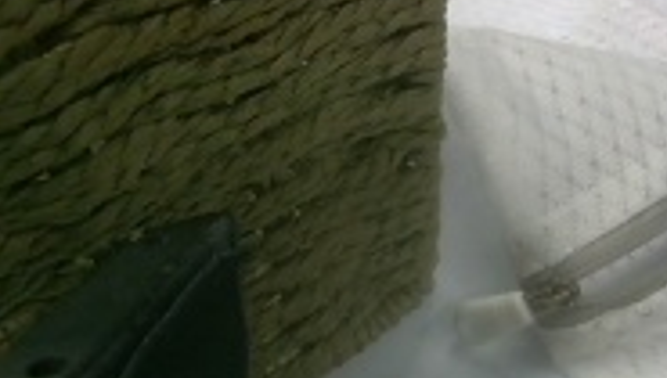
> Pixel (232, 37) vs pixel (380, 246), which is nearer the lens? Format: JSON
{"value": "pixel (232, 37)"}
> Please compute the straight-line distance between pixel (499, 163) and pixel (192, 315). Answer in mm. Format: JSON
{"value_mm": 151}
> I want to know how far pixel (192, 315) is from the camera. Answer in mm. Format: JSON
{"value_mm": 81}
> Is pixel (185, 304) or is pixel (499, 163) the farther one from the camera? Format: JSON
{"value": "pixel (499, 163)"}
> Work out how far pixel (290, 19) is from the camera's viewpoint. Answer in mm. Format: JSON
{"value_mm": 102}
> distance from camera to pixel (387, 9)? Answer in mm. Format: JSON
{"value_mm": 111}
